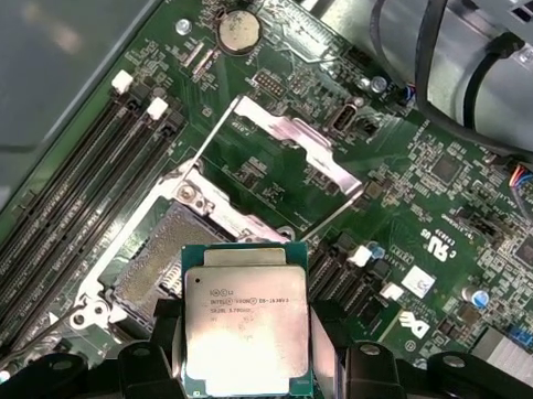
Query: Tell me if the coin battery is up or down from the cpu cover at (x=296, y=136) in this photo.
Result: up
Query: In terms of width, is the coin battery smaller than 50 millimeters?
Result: yes
